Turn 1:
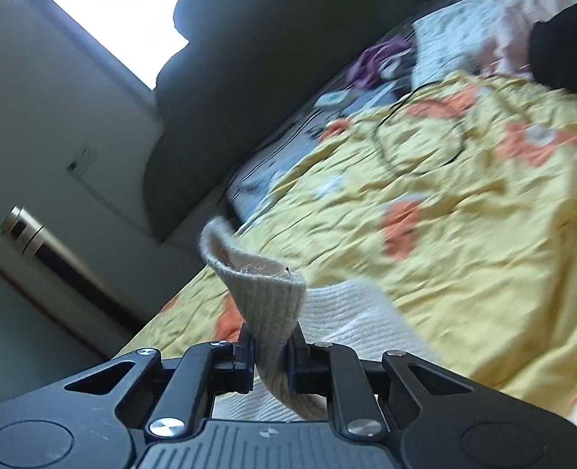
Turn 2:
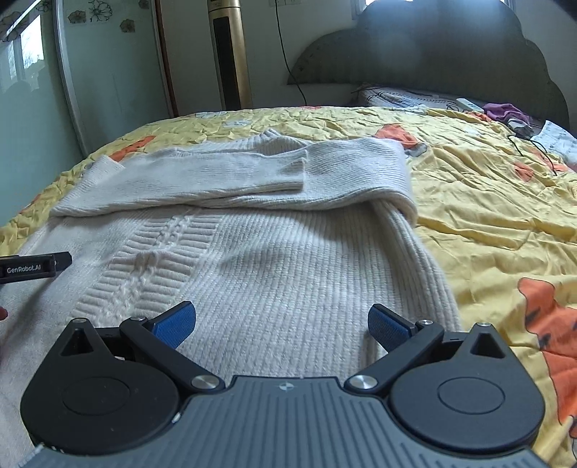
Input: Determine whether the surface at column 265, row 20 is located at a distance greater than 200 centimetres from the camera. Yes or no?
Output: No
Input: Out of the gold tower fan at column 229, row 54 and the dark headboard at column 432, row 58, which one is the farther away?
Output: The dark headboard
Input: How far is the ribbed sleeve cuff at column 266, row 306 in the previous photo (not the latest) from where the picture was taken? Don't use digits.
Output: Ten centimetres
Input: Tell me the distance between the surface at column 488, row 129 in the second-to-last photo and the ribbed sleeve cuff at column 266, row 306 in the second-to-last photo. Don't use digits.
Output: Thirty-five centimetres
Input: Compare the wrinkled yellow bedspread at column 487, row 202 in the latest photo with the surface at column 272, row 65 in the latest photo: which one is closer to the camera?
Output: The wrinkled yellow bedspread at column 487, row 202 in the latest photo
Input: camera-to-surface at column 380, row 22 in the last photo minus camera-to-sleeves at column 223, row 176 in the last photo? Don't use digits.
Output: Seventy-two centimetres
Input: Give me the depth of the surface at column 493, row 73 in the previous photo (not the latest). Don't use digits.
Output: Forty-one centimetres
